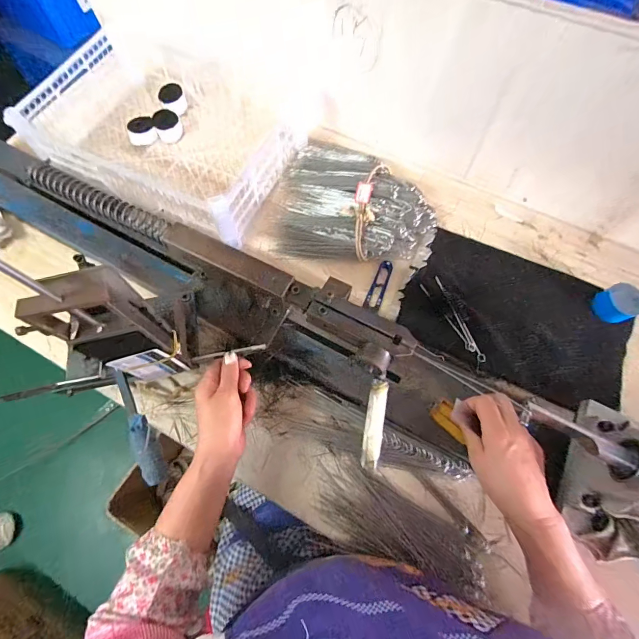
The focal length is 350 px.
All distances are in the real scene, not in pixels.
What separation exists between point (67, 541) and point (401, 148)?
1.381 m

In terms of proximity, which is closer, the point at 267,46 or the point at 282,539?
the point at 282,539

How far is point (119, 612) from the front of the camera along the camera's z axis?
309 mm

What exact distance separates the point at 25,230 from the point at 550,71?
2.689 feet

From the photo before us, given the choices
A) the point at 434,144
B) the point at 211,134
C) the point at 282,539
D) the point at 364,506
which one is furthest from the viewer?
the point at 211,134

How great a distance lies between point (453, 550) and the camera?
43.2cm

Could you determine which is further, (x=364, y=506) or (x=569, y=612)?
(x=364, y=506)

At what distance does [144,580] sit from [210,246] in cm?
33.2

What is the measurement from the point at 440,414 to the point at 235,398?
25.0cm

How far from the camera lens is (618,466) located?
1.103 feet

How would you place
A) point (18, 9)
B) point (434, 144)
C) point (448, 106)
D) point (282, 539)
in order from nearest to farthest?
point (282, 539)
point (448, 106)
point (434, 144)
point (18, 9)

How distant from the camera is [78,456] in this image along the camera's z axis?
112.4cm

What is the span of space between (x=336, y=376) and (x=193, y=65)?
620mm

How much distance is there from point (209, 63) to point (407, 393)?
0.657m

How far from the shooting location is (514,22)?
1.324ft

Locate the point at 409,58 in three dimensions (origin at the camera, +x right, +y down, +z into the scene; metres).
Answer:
(0.133, -0.389, 0.522)

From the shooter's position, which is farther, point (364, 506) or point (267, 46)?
point (267, 46)

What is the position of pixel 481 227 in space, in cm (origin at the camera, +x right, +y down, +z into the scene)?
(27.4, -15.7, 60.9)

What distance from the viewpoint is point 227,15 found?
0.552 meters

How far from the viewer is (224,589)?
484mm

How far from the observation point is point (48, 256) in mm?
566

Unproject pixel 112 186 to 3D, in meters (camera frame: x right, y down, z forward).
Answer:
(-0.349, -0.224, 0.577)

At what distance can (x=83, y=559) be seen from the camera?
103.2 centimetres
